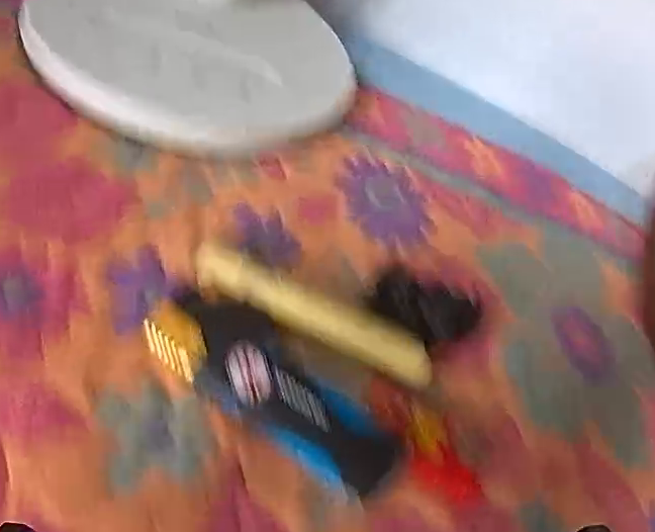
1. From this vantage point, how far off is pixel <510, 183>?
I'd estimate 329 millimetres.
2. Depth estimate for pixel <628, 140>, please.
It's roughly 433 millimetres from the lens.
3. closer one? pixel <305, 42> / pixel <84, 428>
The closer one is pixel <84, 428>.
4. I need to know: is pixel <430, 484> over 400 millimetres from the camera? (yes/no)
no
5. Hey, which is nearer the camera, pixel <495, 171> or pixel <546, 325>?
Should be pixel <546, 325>.
6. Straight-line distance, pixel <628, 140> to pixel <495, 171>?
181 millimetres
7. Using depth, how far is pixel <84, 428> from pixel <546, 325>?
The distance is about 204 millimetres.
